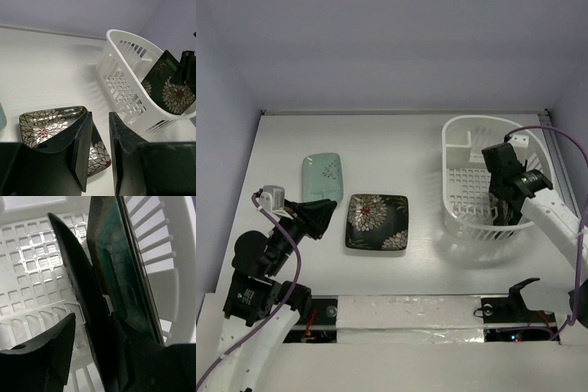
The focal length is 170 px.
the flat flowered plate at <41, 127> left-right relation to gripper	Left.
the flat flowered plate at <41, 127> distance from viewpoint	41 centimetres.
